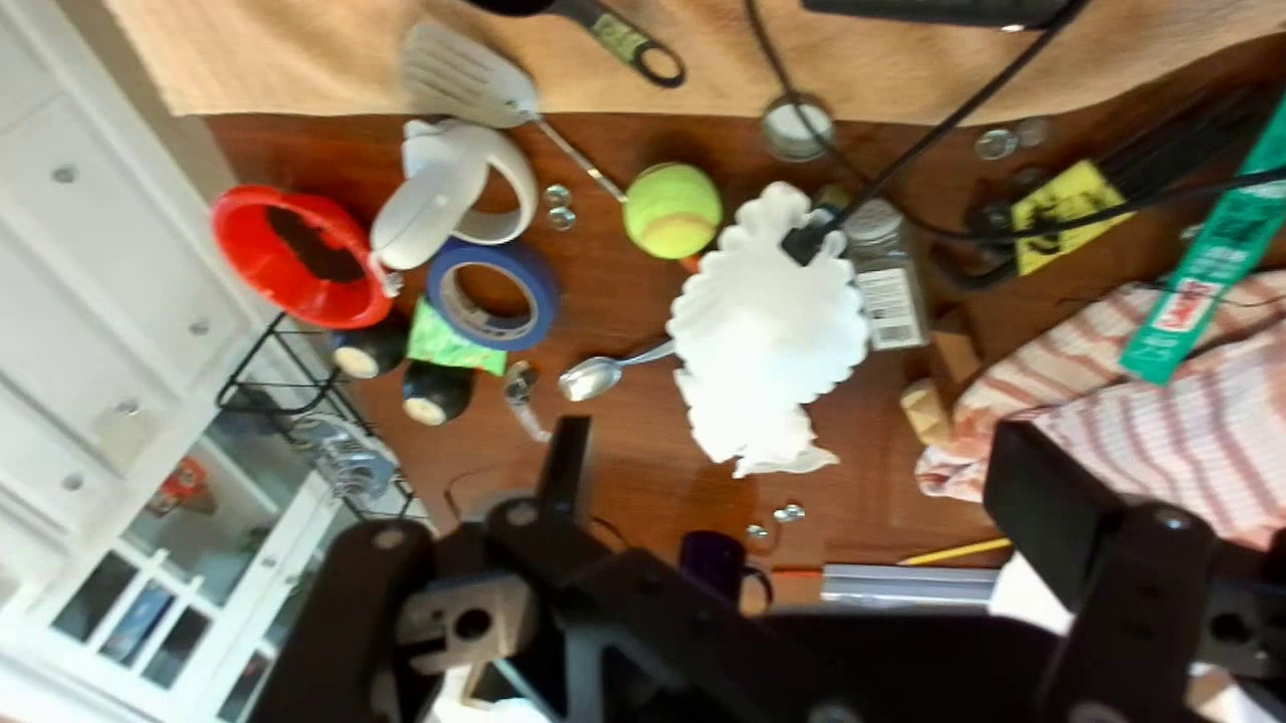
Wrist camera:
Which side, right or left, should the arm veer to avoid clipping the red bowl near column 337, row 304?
right
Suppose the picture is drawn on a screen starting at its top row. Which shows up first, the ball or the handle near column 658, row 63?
the handle
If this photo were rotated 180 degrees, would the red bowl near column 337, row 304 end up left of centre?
no
